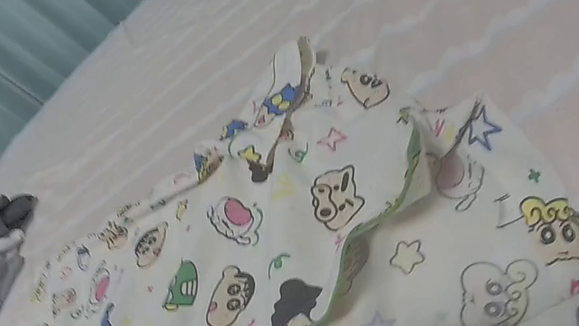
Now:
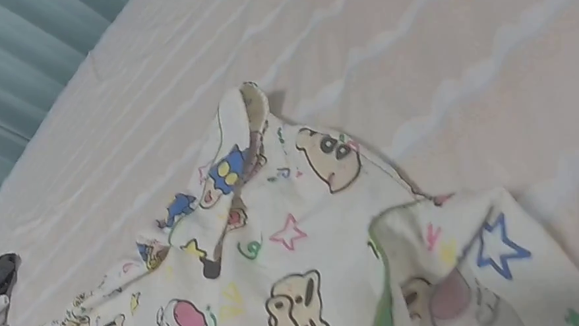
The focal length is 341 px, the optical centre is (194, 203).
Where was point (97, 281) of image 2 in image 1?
[144, 194]
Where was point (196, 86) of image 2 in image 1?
[245, 47]
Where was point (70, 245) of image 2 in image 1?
[103, 178]
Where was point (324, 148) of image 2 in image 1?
[363, 81]
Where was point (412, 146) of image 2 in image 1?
[424, 87]
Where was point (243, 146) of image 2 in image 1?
[295, 83]
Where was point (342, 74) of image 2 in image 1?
[375, 41]
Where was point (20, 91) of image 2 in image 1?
[41, 53]
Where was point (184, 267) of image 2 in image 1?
[235, 174]
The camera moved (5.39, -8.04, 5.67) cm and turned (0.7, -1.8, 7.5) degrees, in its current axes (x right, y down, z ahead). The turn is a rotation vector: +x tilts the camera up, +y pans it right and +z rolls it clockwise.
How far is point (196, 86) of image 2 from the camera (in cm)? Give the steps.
Same point in image 1: (245, 47)
Lens distortion: too large to triangulate
Estimated depth ≈ 39.4 cm
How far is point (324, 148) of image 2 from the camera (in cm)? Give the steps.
Same point in image 1: (363, 81)
Lens distortion: too large to triangulate
Estimated depth ≈ 19.2 cm
